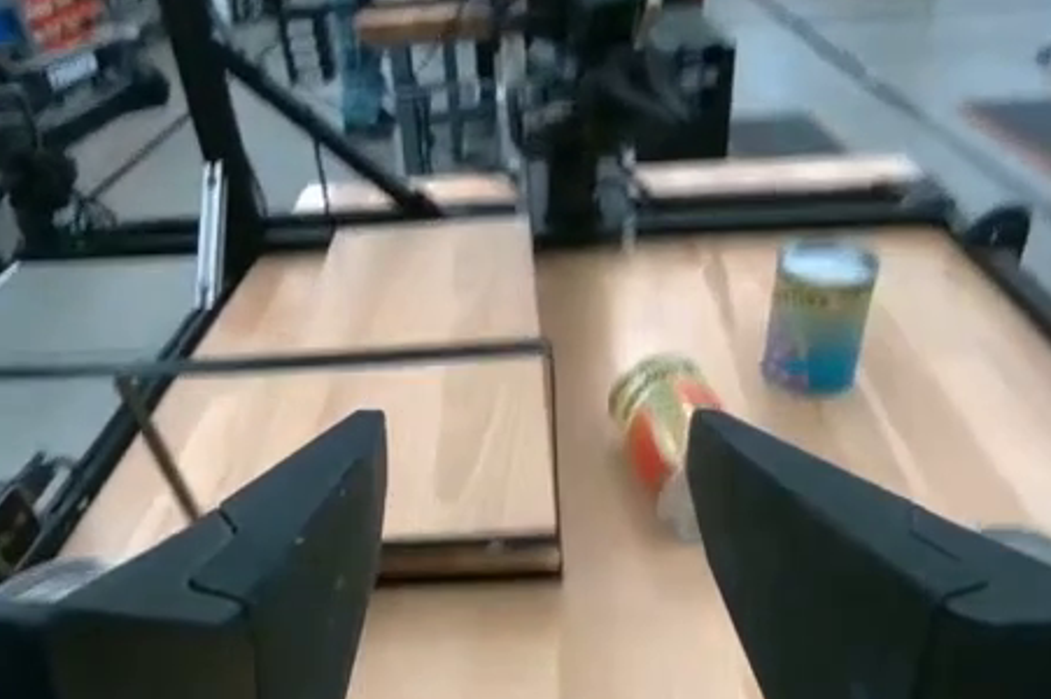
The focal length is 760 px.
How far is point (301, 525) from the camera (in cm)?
6.8
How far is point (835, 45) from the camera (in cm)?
406.5
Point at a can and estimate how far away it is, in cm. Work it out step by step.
Location: (828, 269)
Endpoints: (806, 392), (832, 240)
Apparent size = sqrt((832 - 806)^2 + (392 - 240)^2) = 154 px
Real size ≈ 11.2 cm
Distance = focal length * real size / apparent size = 760 * 11.2 / 154 = 55.3 cm
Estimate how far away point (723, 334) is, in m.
0.629
